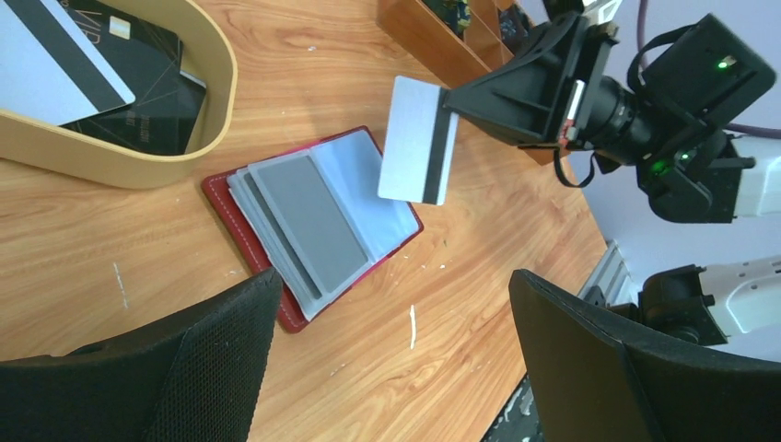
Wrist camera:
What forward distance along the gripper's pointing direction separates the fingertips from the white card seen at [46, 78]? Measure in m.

0.07 m

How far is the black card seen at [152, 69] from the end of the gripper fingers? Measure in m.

0.17 m

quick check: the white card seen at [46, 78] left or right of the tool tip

left

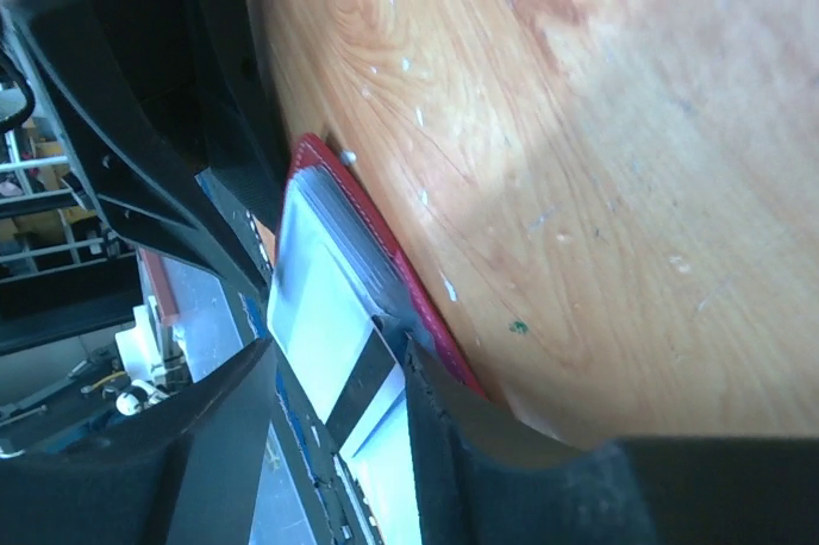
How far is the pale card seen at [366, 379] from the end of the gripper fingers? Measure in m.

0.03 m

